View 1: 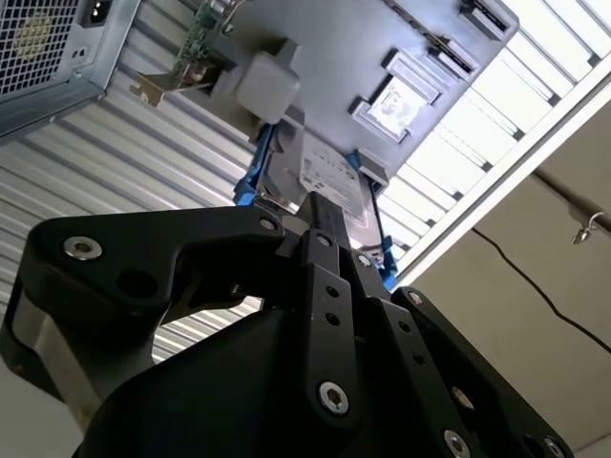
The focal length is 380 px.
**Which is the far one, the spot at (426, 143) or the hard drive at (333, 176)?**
The spot at (426, 143) is further away.

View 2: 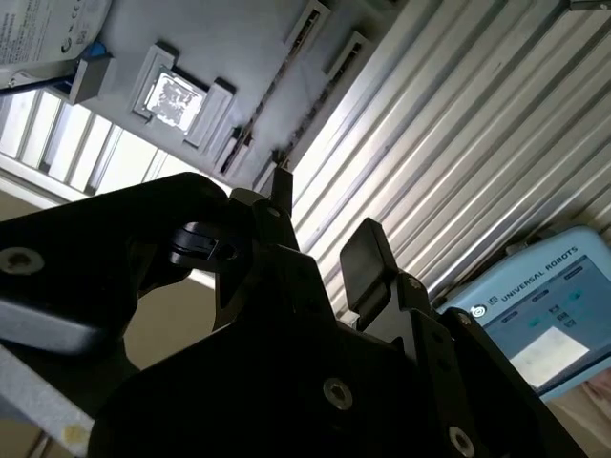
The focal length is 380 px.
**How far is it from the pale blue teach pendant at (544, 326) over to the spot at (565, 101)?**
Around 22.6 centimeters, point to point.

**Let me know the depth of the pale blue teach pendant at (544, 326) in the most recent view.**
Roughly 39.2 centimeters from the viewpoint.

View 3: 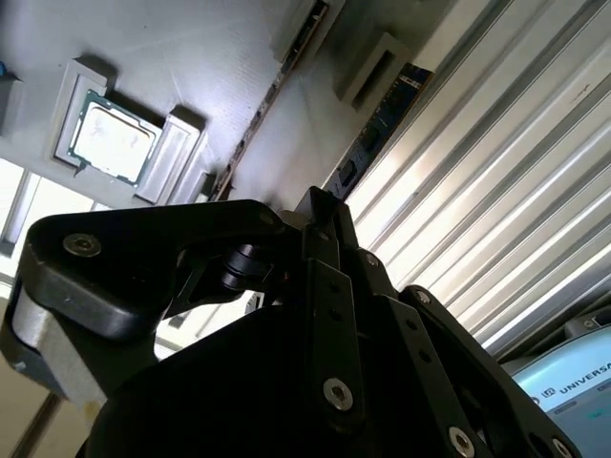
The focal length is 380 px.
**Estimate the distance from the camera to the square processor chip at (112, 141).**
Somewhere near 18.7 centimeters.

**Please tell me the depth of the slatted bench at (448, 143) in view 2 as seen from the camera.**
32.2 centimeters from the camera.

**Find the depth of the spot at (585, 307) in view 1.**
About 158.8 centimeters from the camera.

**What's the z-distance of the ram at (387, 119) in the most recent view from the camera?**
Looks like 14.2 centimeters.

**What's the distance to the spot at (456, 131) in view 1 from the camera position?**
The camera is 35.5 centimeters from the spot at (456, 131) in view 1.

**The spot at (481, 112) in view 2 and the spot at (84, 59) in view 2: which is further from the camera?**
The spot at (481, 112) in view 2 sits farther back.

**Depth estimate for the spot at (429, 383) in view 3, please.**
I'd say 7.2 centimeters.

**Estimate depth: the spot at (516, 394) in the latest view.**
About 8.6 centimeters.

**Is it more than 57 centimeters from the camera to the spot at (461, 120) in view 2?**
No.

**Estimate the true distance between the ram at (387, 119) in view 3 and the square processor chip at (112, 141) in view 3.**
Around 13.5 centimeters, point to point.

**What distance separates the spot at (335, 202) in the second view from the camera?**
Approximately 34.7 centimeters.

